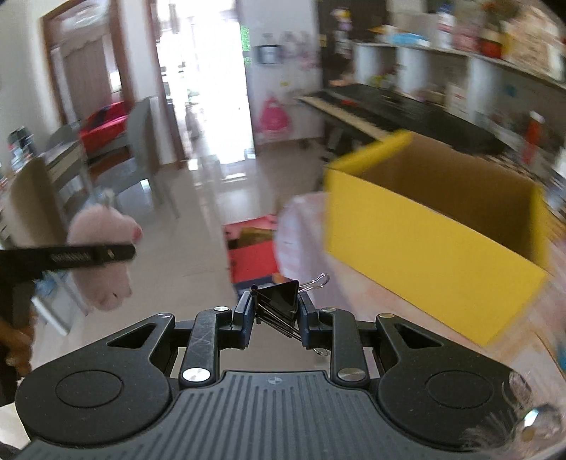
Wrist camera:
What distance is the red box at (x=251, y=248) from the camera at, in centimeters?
103.4
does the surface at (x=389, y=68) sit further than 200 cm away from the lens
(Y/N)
N
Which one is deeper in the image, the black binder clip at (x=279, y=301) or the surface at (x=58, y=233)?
surface at (x=58, y=233)
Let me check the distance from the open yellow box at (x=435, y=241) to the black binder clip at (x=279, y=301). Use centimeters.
16.2
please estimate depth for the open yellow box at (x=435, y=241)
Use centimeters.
20.3
